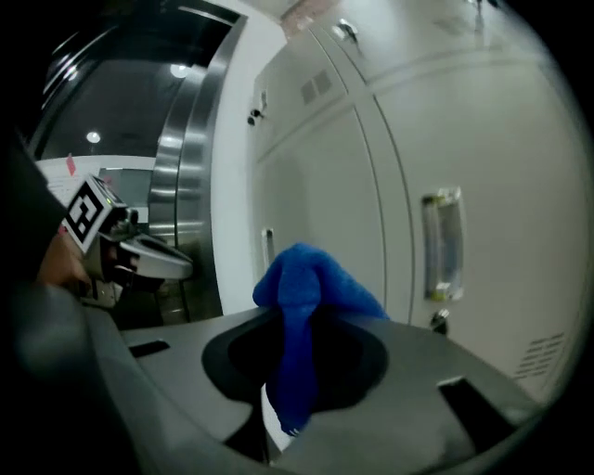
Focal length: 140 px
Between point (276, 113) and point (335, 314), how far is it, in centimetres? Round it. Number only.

41

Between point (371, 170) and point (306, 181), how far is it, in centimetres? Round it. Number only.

11

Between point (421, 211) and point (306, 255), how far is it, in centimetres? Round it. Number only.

13

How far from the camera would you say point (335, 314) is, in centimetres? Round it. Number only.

8

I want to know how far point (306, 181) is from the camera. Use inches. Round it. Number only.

9

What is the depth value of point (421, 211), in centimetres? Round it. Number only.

12

